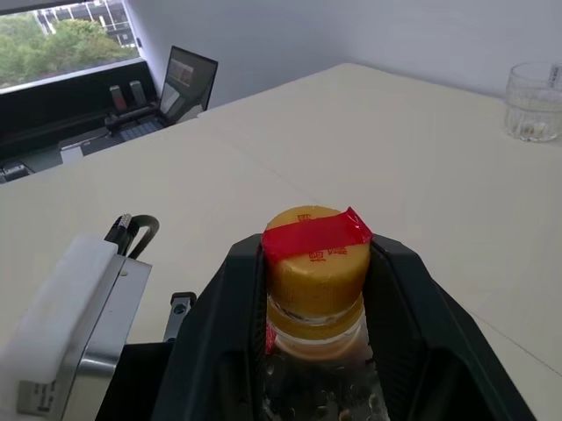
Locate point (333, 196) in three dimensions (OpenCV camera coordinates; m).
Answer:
(0.067, -0.015, 0.401)

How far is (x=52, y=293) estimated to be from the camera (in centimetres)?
9.1

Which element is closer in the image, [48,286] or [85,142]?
[48,286]

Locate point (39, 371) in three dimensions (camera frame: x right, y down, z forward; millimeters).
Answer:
(-55, 38, 81)

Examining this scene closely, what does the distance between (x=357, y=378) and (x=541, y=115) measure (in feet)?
1.53

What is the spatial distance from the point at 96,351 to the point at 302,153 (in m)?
0.43

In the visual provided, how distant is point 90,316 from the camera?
93mm

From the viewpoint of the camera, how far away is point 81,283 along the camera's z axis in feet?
0.31

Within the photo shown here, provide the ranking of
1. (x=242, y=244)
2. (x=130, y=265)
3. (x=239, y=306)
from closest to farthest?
(x=239, y=306)
(x=242, y=244)
(x=130, y=265)

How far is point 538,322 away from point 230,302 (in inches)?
10.79

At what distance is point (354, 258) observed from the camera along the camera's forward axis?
0.266ft

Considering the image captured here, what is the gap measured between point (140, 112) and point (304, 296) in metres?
1.08

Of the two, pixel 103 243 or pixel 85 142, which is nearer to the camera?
pixel 103 243

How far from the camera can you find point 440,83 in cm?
63.3

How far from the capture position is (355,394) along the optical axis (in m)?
0.10

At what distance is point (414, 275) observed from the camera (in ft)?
0.23

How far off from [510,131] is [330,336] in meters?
0.48

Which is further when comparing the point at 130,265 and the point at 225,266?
the point at 130,265

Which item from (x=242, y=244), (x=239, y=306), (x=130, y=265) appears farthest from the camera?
(x=130, y=265)

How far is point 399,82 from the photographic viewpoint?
0.66 meters

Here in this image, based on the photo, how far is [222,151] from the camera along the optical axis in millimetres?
531

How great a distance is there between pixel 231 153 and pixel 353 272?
18.11 inches

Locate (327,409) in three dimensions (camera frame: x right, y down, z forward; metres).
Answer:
(0.015, 0.057, 0.098)
